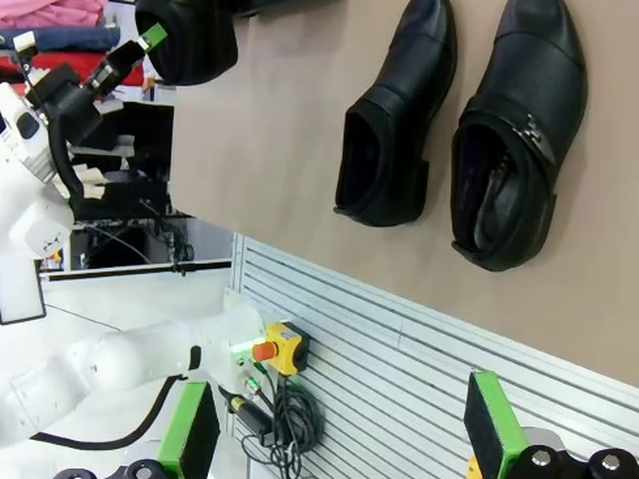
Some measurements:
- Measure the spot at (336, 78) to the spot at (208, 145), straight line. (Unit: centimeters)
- ~37.2 centimeters
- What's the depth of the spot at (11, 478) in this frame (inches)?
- ~35.1 inches
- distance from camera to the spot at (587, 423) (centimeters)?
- ~49.4 centimeters
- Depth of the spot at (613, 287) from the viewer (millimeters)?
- ~360 millimeters
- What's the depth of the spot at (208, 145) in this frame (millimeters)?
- ~896 millimeters
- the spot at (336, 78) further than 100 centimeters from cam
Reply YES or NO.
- NO
